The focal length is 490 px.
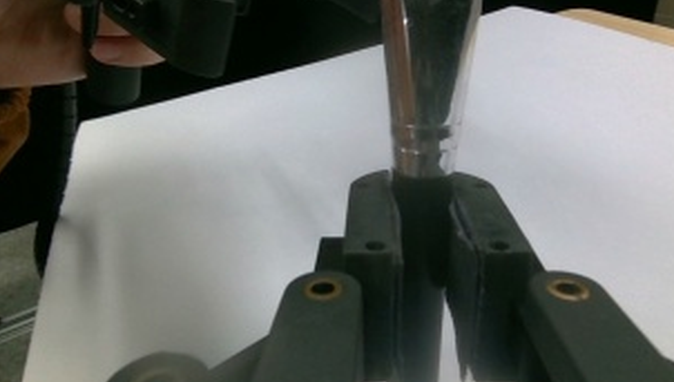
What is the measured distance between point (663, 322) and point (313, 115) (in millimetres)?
296

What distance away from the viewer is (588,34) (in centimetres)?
44.9

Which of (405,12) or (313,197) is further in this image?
(313,197)

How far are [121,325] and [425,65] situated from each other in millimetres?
231

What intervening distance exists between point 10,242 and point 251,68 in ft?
3.685

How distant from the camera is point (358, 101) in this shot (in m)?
0.418

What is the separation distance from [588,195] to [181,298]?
226mm

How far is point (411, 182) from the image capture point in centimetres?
8.4

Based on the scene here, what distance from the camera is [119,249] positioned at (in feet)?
0.998

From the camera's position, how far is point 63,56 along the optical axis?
0.241 metres

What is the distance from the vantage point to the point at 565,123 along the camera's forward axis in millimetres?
325

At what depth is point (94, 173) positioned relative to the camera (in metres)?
0.394

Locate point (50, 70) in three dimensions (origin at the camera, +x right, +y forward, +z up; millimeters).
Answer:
(-138, 244, 59)

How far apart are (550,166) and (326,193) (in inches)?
5.53

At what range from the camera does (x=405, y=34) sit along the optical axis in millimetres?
71

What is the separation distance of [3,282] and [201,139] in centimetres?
124.8

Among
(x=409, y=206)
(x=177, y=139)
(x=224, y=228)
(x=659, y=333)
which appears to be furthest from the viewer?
(x=177, y=139)

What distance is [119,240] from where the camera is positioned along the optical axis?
0.311 metres

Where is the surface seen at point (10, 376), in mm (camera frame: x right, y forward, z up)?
(-686, 1083, -390)

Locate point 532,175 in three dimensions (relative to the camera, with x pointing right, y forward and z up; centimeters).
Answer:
(11.8, 28.4, 1.0)

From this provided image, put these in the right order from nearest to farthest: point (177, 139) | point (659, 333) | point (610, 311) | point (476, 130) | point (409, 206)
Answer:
point (610, 311), point (409, 206), point (659, 333), point (476, 130), point (177, 139)

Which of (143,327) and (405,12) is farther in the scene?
(143,327)

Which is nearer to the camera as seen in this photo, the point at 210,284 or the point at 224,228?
the point at 210,284
